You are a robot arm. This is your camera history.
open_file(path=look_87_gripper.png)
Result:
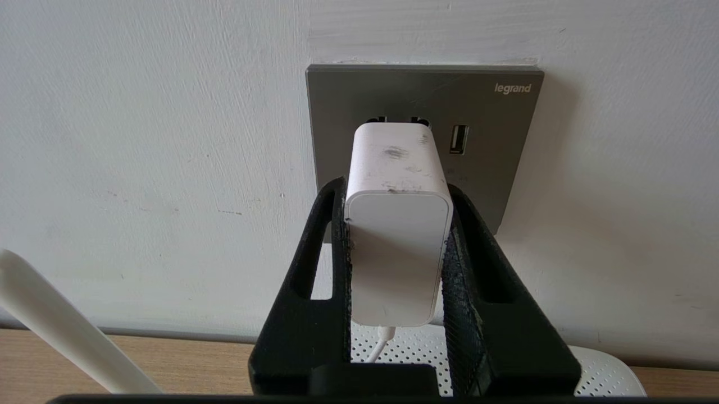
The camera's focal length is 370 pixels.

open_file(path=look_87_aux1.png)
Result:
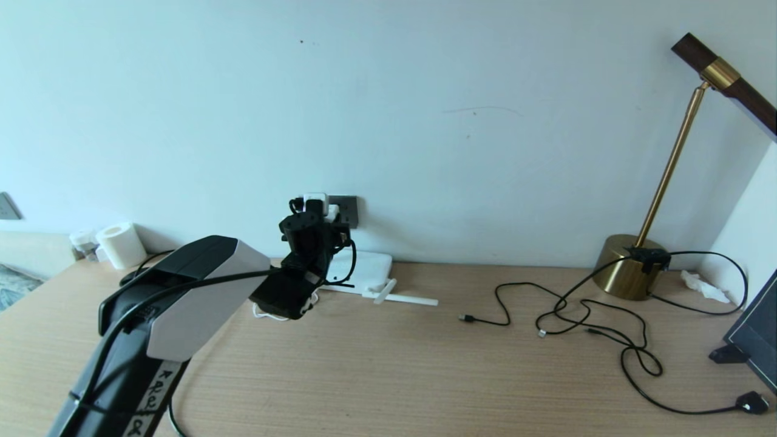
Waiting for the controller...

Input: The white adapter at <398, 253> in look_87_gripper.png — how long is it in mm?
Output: roughly 72 mm
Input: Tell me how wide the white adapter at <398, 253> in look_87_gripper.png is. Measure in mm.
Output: roughly 30 mm
